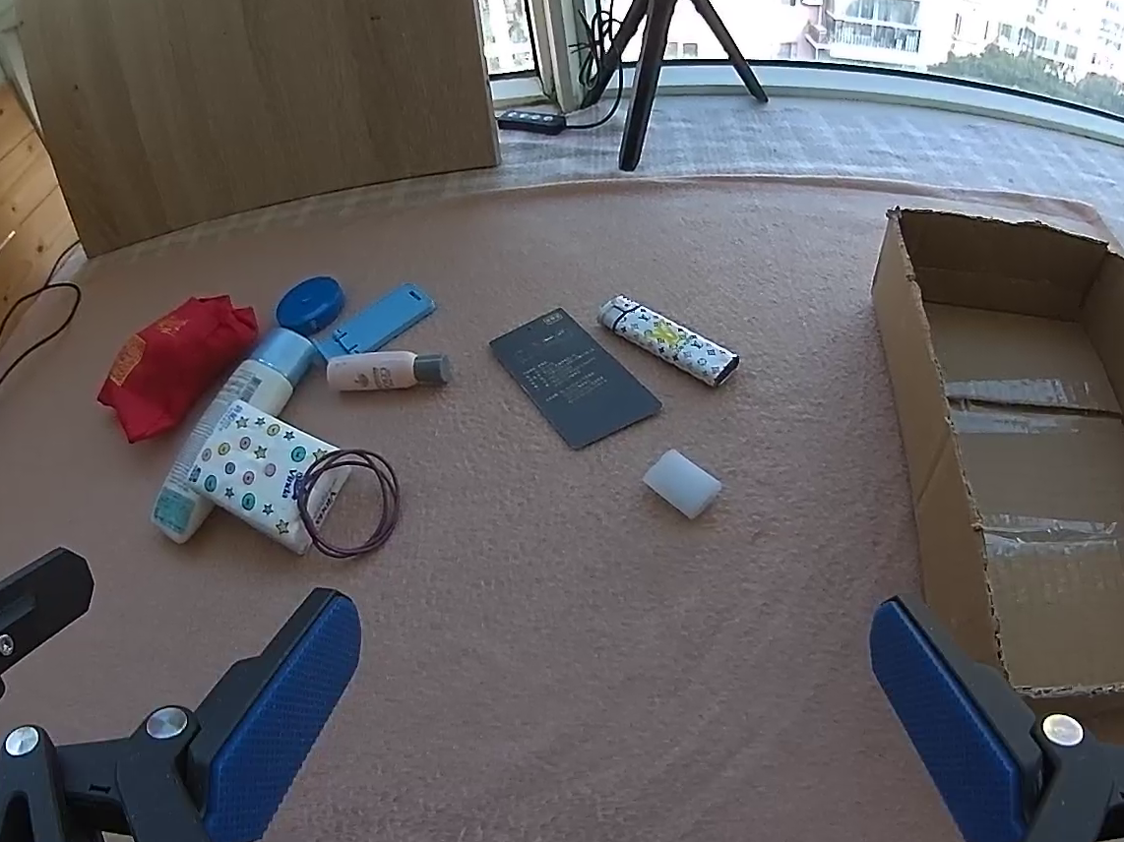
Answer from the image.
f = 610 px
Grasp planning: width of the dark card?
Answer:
4.9 cm.
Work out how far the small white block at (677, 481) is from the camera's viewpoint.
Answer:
26.8 cm.
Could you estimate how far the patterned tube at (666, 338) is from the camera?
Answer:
32.1 cm.
